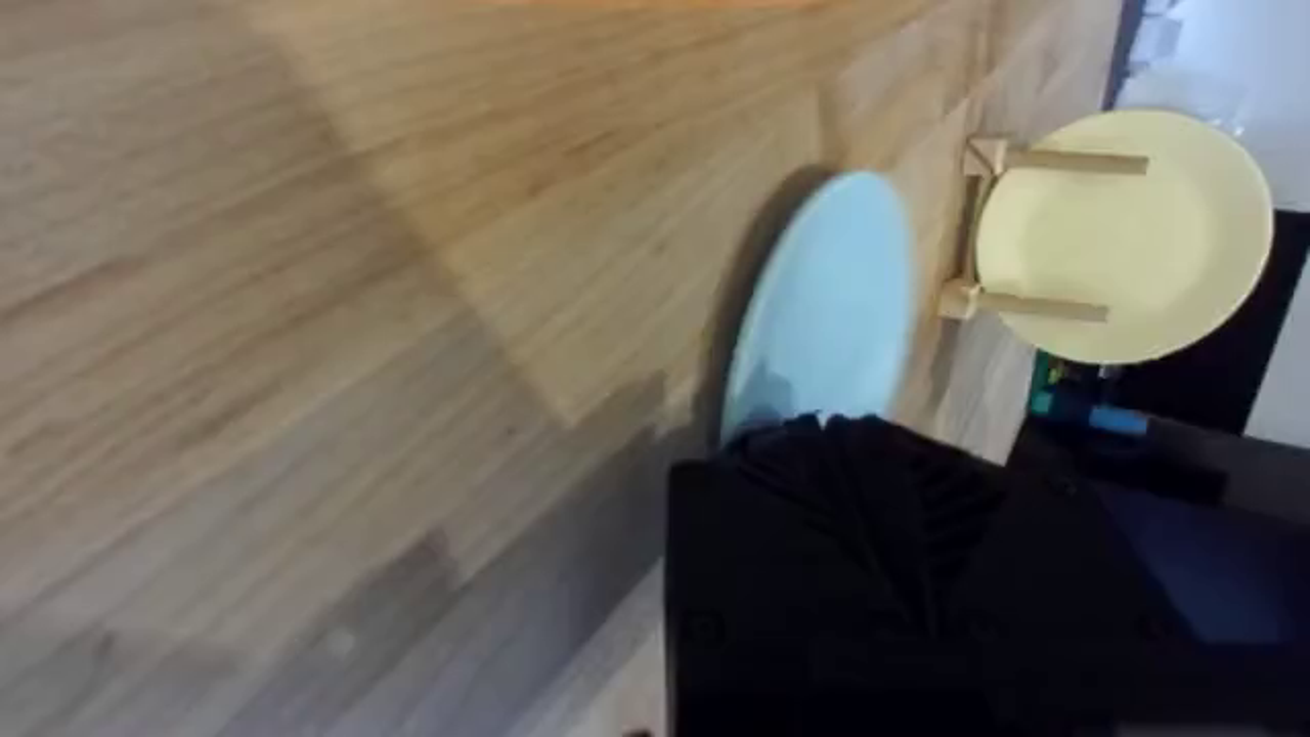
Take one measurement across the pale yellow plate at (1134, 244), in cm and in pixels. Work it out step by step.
Real size ≈ 11.3 cm
Opposite edges: (1124, 111), (1124, 361)
Size in the image = 361 − 111 = 250 px
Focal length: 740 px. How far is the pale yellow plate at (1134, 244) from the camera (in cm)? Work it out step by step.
Depth = focal length × real size ÷ size in the image = 740 × 11.3 ÷ 250 = 33.4 cm
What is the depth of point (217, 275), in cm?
8.2
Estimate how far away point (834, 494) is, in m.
0.16
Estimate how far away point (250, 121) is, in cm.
8.2
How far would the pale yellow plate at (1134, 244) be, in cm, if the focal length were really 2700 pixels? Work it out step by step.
Depth = focal length × real size ÷ size in the image = 2700 × 11.3 ÷ 250 = 122.0 cm
